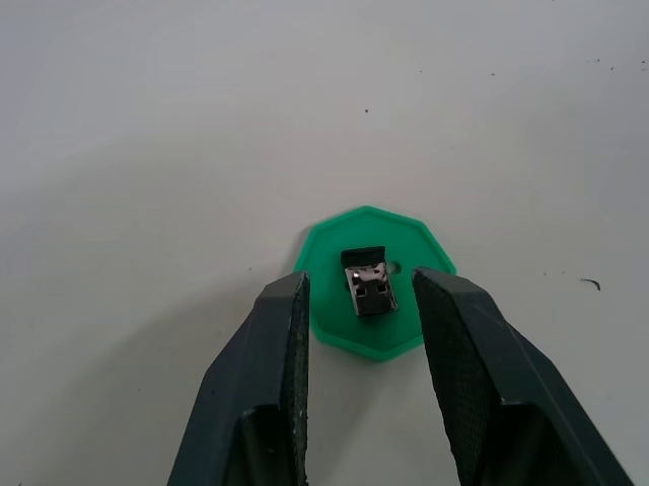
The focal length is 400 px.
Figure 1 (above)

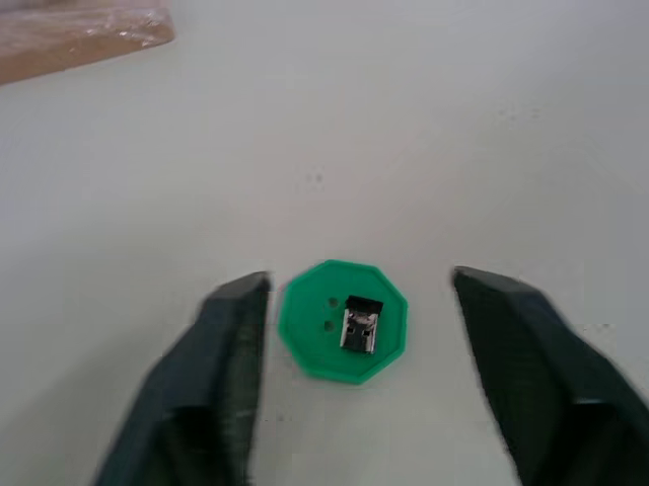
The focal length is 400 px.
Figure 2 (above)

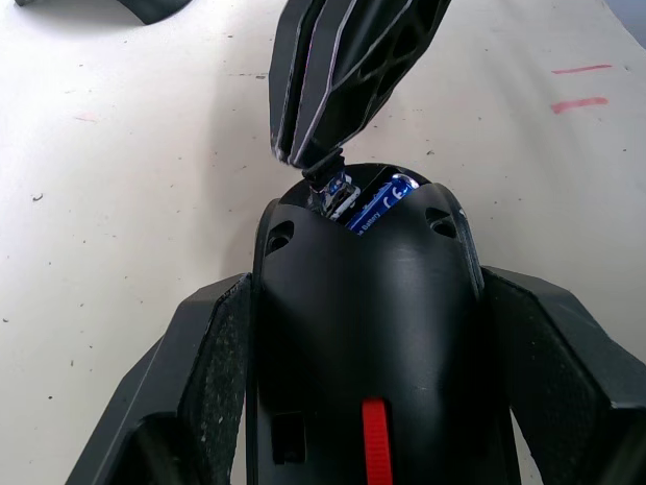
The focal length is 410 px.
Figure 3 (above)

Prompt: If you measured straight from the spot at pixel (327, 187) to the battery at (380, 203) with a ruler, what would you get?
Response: 14 mm

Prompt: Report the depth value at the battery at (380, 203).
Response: 100 mm

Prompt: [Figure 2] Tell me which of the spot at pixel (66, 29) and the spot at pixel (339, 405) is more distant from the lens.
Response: The spot at pixel (66, 29)

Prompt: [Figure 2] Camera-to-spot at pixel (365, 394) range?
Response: 130 mm

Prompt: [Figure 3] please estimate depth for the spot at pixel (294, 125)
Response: 96 mm

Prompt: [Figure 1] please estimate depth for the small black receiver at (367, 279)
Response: 114 mm

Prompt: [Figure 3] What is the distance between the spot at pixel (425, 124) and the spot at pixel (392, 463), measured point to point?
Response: 119 mm

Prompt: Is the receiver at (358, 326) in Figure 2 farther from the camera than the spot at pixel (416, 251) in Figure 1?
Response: Yes

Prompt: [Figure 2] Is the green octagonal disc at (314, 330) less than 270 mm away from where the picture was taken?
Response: Yes

